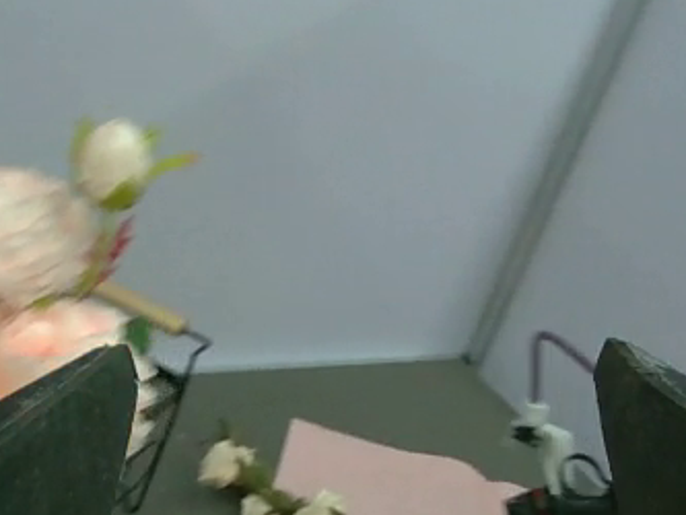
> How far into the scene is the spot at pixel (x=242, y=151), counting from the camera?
95.2 centimetres.
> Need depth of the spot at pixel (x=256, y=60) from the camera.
90.7 centimetres.
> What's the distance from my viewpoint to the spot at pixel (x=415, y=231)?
116.9 centimetres.
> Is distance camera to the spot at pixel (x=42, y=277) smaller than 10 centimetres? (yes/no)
No.
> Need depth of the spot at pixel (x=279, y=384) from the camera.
108.2 centimetres.
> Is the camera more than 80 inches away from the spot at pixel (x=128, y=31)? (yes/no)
No.
